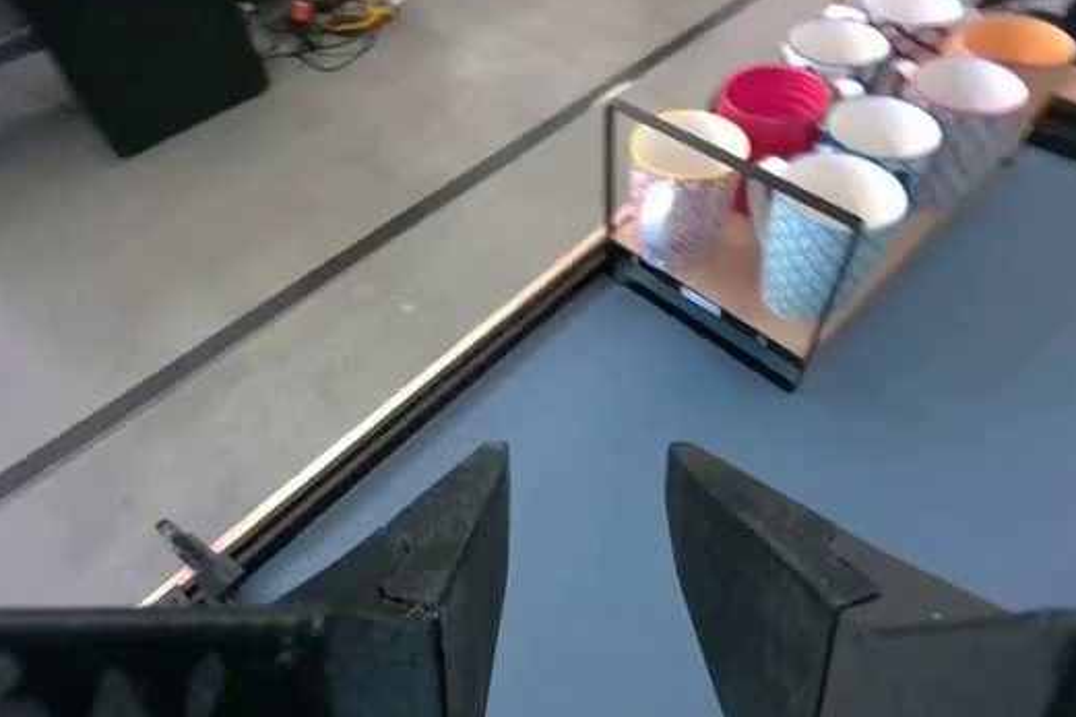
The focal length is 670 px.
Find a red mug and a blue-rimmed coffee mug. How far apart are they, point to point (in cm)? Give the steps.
Red mug: pixel (773, 102), depth ≈ 55.7 cm
Blue-rimmed coffee mug: pixel (878, 129), depth ≈ 49.7 cm
Difference across the image ≈ 7.1 cm
Depth difference = 55.7 − 49.7 = 6.0 cm
Straight-line distance = √(difference across the image² + depth difference²) = √(7.1² + 6.0²) = 9.3 cm
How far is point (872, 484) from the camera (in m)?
0.486
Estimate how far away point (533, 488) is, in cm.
50.4
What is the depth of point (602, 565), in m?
0.465
